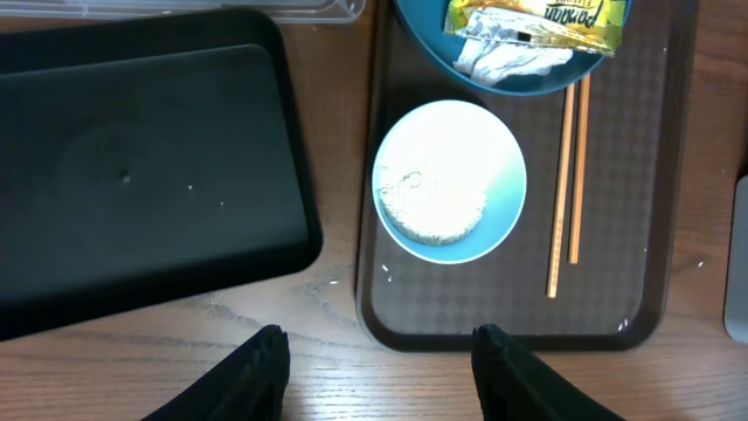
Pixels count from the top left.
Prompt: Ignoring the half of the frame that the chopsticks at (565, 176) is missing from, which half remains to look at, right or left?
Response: right

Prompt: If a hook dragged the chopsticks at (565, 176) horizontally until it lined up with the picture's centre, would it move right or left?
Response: left

